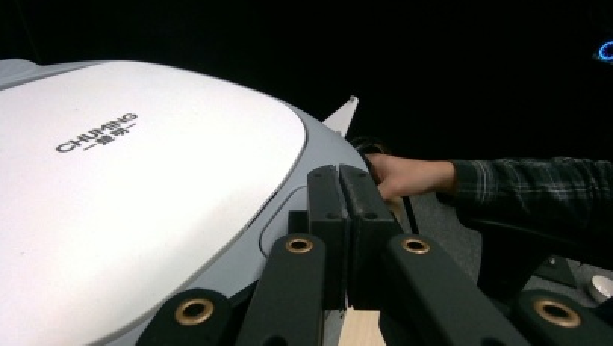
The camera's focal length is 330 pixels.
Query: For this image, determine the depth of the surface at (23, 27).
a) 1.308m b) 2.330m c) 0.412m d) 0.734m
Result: a
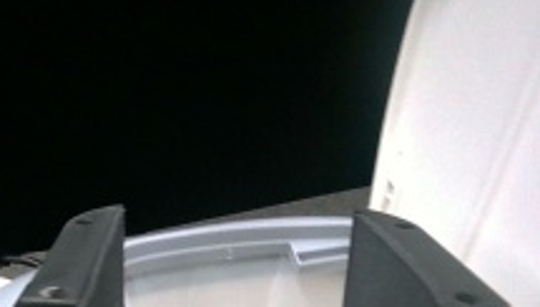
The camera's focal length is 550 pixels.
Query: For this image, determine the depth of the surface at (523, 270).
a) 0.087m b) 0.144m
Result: b
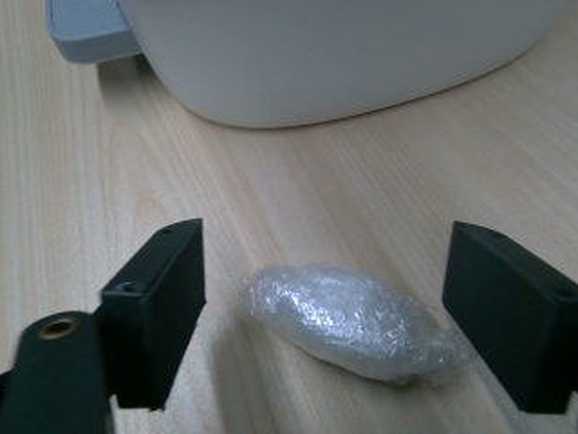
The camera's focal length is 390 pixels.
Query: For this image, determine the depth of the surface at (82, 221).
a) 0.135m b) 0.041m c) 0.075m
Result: a
